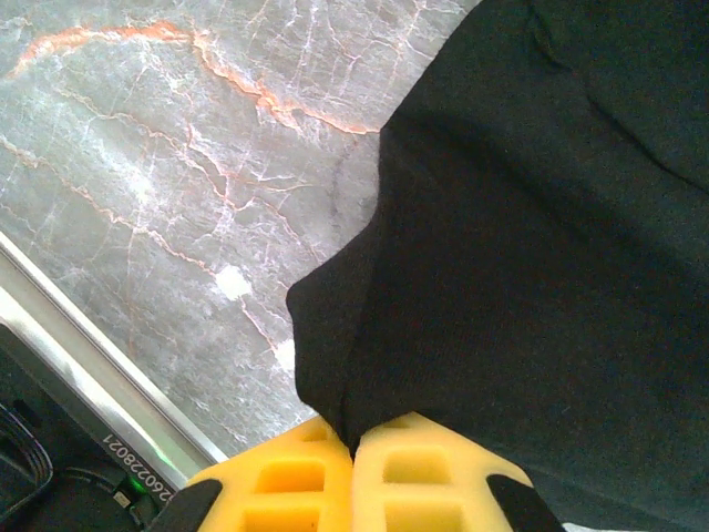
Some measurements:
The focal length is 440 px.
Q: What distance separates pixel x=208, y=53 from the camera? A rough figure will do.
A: 169 millimetres
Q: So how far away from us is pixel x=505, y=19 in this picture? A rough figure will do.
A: 158 millimetres
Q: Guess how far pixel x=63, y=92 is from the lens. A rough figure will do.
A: 177 millimetres
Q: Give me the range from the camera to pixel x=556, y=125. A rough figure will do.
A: 159 millimetres
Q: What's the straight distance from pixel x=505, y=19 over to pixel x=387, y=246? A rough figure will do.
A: 94 millimetres
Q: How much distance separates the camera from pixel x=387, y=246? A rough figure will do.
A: 168 millimetres
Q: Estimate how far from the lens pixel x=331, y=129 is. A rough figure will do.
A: 167 millimetres
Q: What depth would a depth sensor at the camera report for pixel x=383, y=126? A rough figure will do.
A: 165 millimetres
